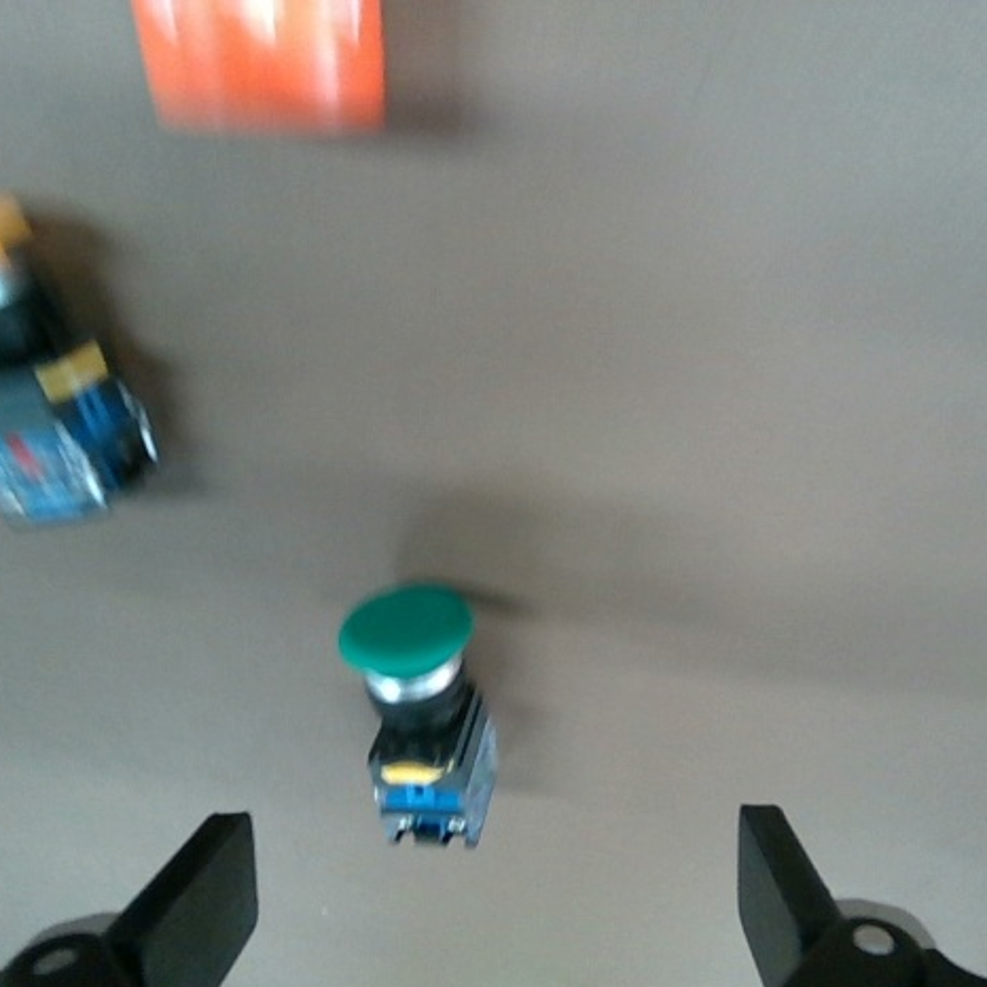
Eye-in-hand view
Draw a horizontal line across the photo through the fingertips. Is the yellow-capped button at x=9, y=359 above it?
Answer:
Yes.
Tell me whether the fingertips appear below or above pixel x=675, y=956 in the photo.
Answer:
The fingertips appear above pixel x=675, y=956 in the photo.
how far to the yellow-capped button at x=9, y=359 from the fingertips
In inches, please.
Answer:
6.7 inches, roughly.
